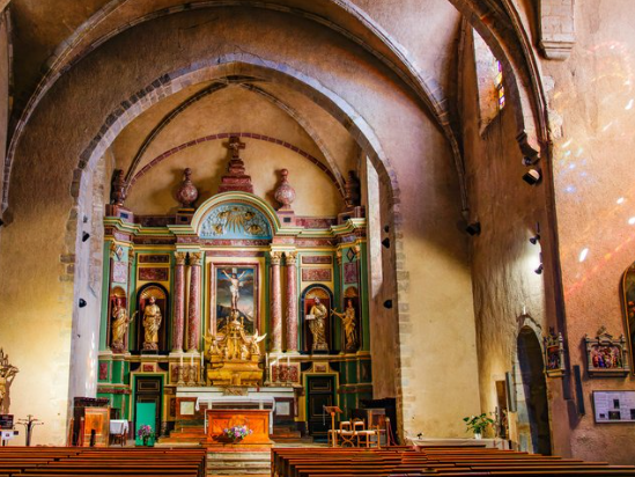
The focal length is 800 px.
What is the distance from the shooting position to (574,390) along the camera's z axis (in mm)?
10583

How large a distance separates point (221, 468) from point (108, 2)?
8609 mm

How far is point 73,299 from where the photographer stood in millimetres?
14285

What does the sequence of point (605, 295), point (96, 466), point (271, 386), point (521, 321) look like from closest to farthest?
point (96, 466) < point (605, 295) < point (521, 321) < point (271, 386)

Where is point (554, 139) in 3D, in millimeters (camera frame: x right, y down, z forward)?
(3250, -1358, 11141)

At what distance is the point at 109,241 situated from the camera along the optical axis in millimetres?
20137

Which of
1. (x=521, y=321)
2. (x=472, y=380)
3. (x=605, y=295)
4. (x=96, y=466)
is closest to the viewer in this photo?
(x=96, y=466)

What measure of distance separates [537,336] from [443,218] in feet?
12.8

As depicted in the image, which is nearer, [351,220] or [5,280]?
[5,280]

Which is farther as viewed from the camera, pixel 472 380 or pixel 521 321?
pixel 472 380

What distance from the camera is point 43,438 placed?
1358cm

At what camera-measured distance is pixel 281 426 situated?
779 inches

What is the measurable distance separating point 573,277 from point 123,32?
9.68 m

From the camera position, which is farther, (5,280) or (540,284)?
(5,280)

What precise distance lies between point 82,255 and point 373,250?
722 centimetres

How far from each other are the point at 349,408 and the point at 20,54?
37.9ft

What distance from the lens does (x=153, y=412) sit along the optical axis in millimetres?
20305

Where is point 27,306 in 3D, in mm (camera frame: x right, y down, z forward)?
(-5231, 1220, 14125)

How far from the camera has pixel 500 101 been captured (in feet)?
45.6

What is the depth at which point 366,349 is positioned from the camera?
20.4 meters

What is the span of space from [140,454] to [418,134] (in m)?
9.00

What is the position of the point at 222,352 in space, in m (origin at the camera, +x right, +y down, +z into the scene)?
(-2.46, 2.96, 20.59)

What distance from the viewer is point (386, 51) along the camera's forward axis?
15.5 m
